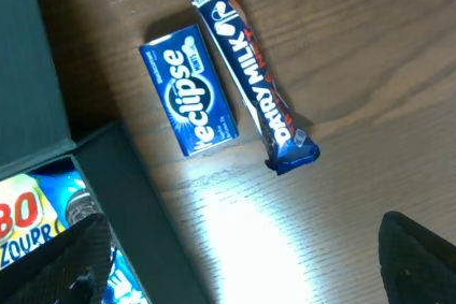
Prompt: Find the distance between the blue Eclipse box and the camera. Use inches. Tell me briefly.
Response: Roughly 8.5 in.

Prompt: Ignore everything else; how wide is the blue Eclipse box? Use inches. Tell me briefly.
Response: Best guess: 1.5 in.

Prompt: how big is the blue Eclipse box lengthwise
Use inches. Tell me briefly.
Response: 3.0 in, roughly.

